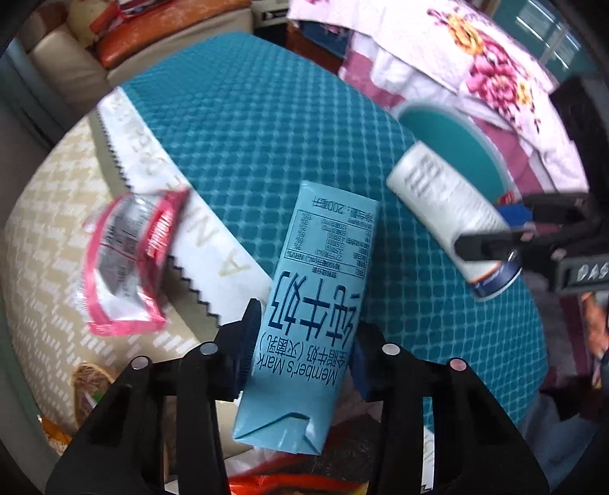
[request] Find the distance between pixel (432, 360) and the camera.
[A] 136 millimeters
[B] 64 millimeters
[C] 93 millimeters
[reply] [A]
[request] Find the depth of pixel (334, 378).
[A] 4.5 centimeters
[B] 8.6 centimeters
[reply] [B]
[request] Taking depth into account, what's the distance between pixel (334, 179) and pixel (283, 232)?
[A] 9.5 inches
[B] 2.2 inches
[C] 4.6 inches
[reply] [B]
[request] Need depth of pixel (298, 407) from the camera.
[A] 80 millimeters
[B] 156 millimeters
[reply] [A]
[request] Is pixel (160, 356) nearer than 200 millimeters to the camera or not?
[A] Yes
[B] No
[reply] [A]
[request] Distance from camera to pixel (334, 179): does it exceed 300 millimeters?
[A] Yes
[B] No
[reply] [B]
